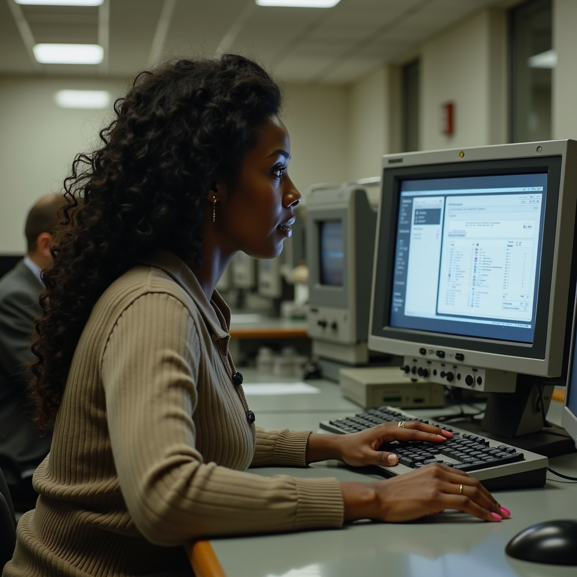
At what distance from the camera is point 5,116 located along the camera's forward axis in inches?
283

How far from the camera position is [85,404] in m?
0.94

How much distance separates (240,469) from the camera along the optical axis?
1038 millimetres

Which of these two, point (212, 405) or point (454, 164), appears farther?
point (454, 164)

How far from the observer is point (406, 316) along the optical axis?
145 centimetres

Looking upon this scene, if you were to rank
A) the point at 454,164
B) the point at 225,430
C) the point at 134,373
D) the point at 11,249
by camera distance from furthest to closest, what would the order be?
the point at 11,249 → the point at 454,164 → the point at 225,430 → the point at 134,373

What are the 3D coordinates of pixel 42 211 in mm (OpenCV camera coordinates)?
(-793, -250, 2324)

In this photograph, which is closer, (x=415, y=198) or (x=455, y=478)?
(x=455, y=478)

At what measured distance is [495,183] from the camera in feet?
4.15

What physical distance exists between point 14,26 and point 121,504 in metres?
5.39

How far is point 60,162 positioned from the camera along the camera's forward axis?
7.32m

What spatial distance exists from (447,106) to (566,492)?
4.89 metres

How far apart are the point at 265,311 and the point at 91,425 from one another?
348cm

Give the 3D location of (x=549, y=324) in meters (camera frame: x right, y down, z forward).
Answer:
(0.42, 0.06, 1.15)

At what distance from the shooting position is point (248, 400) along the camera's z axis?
75.0 inches

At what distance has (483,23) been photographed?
5121mm

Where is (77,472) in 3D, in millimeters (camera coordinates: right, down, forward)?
(-282, 246, 964)

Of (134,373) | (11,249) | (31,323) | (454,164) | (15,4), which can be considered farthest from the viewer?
(11,249)

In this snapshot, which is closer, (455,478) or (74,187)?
(455,478)

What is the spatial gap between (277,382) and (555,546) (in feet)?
4.91

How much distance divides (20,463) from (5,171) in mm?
5895

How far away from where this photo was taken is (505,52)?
5.10 meters

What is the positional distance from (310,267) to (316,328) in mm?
213
